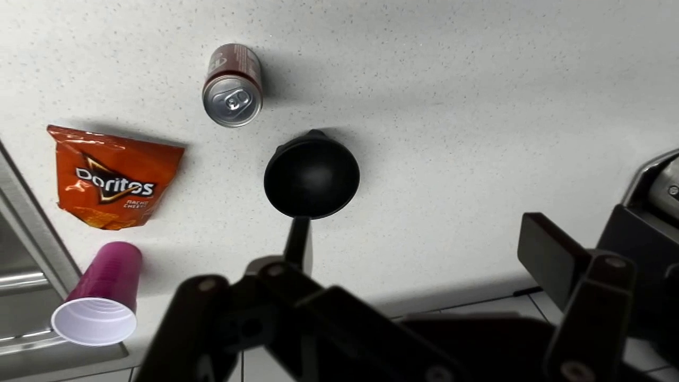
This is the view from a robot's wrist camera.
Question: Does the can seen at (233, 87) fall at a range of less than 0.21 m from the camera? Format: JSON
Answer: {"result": false}

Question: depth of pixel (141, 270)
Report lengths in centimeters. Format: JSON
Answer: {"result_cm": 60.0}

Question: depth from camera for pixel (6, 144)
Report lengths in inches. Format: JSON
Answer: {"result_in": 18.1}

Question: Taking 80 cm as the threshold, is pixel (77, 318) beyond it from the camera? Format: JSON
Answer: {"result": false}

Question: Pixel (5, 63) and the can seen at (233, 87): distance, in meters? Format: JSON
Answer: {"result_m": 0.265}

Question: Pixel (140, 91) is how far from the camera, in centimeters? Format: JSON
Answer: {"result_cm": 44.6}

